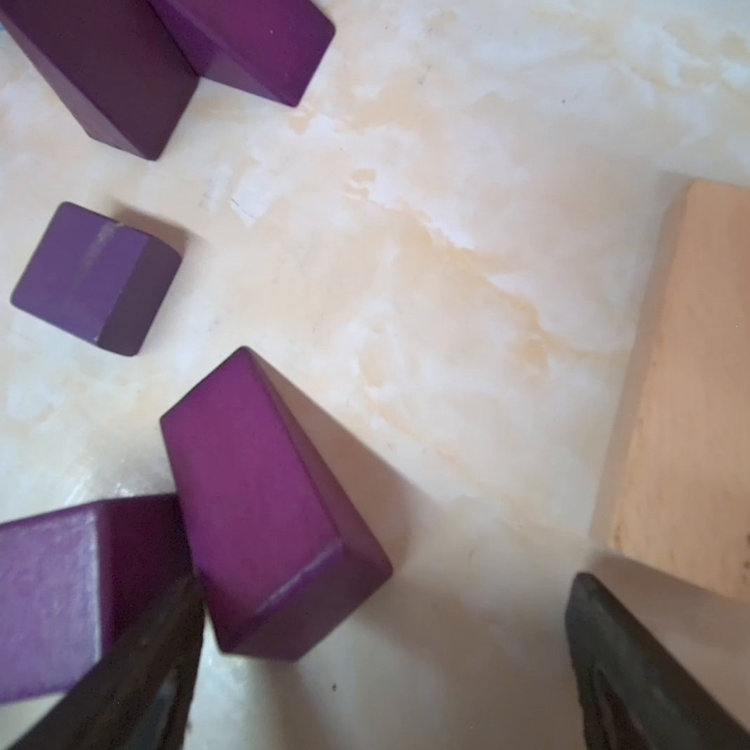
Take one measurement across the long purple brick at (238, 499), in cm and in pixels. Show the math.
True span ≈ 5.9 cm
Edge pixels: (177, 404), (325, 635)
Span in the image = √((325 - 177)² + (635 - 404)²) = 274 px
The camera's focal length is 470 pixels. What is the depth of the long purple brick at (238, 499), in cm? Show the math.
Depth = focal length · true span / span in the image = 470 · 5.9 / 274 = 10.1 cm
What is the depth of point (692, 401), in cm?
9.2
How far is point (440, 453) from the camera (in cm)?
11.0
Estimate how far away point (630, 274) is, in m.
0.113
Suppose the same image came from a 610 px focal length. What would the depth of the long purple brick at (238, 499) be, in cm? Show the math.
Depth = focal length · true span / span in the image = 610 · 5.9 / 274 = 13.1 cm
